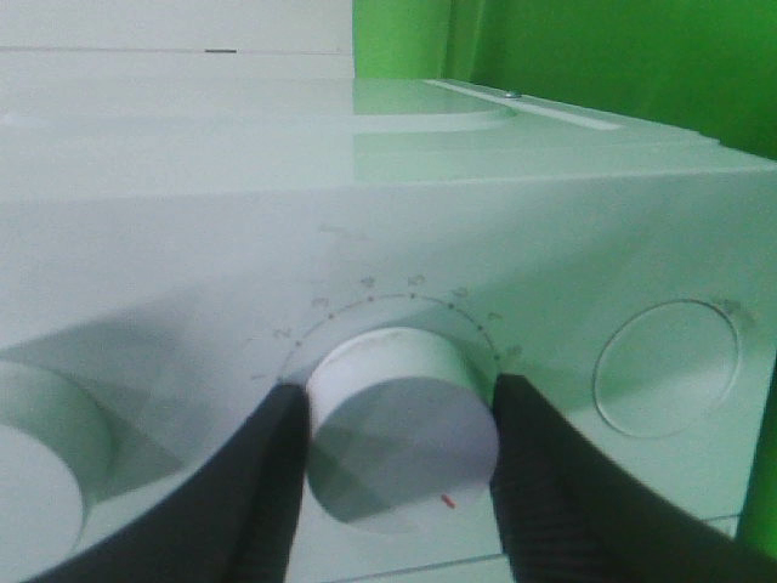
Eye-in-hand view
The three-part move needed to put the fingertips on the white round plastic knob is 0.2 centimeters to the right, 1.0 centimeters up and 1.2 centimeters back.
